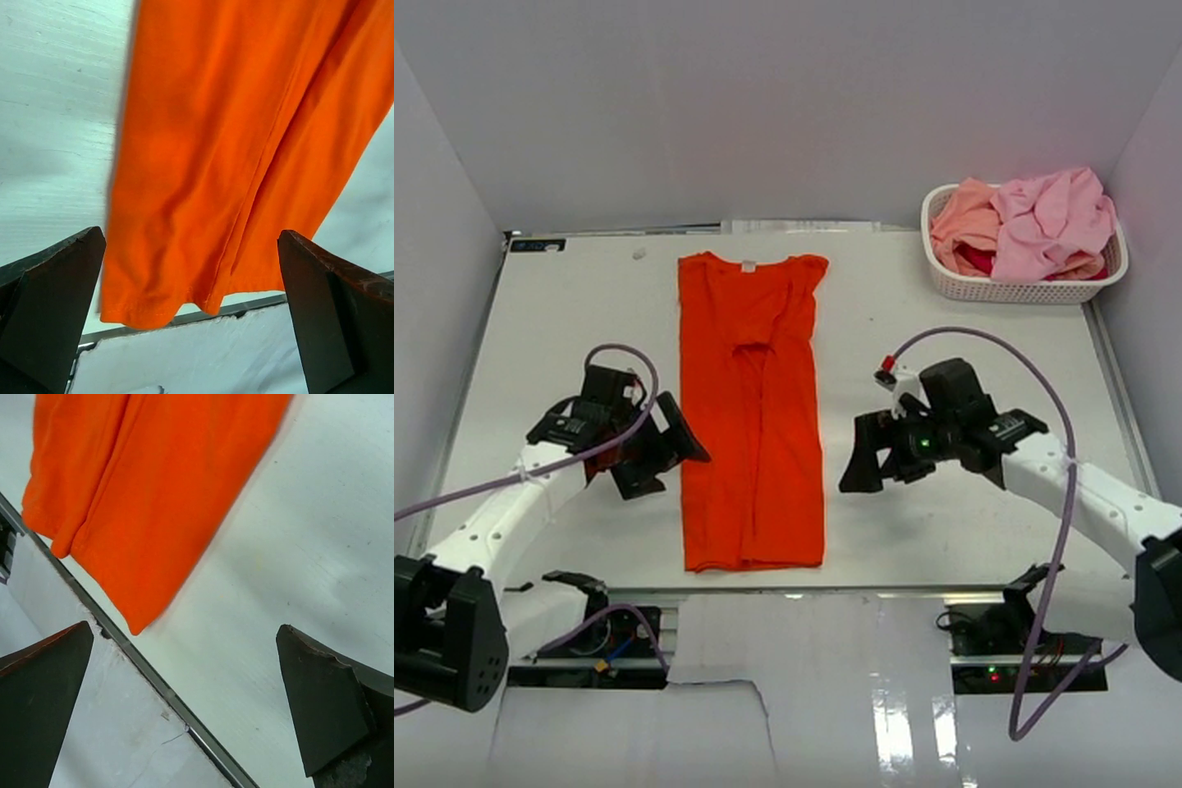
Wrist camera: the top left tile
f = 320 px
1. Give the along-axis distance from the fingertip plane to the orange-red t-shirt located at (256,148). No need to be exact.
Approximately 3 in.
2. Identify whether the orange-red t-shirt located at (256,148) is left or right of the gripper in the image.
Right, judging by the image.
